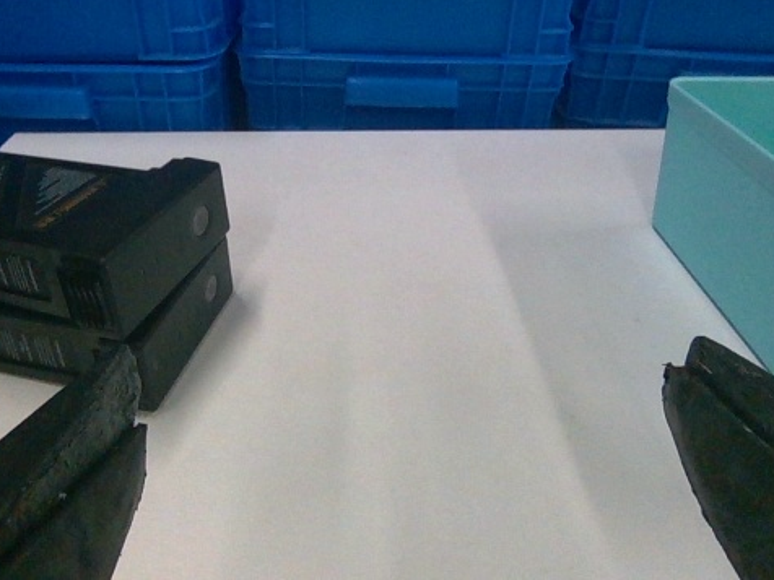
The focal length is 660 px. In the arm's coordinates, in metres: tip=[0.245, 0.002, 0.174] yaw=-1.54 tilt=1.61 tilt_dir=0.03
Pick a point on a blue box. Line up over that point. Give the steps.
Blue box: pixel (747, 241)
Spot straight below the gripper: below the picture
Error right in the picture ≈ 0.195 m
Error up in the picture ≈ 0.208 m
Picture right, in the arm's axes = (cos(yaw), sin(yaw)) = (cos(-1.54), sin(-1.54)) = (0.031, -1.000)
Picture up, in the arm's axes = (-sin(yaw), cos(yaw)) = (1.000, 0.031)
Move = error right × picture right + error up × picture up = 0.195 × (0.031, -1.000) + 0.208 × (1.000, 0.031) = (0.214, -0.189) m
Target = tip + move = (0.245, 0.002) + (0.214, -0.189) = (0.459, -0.187) m
Distance to move = √(0.214² + (-0.189)²) = 0.286 m
Lined up already (within 0.02 m)? 0.286 ≥ 0.02, so no
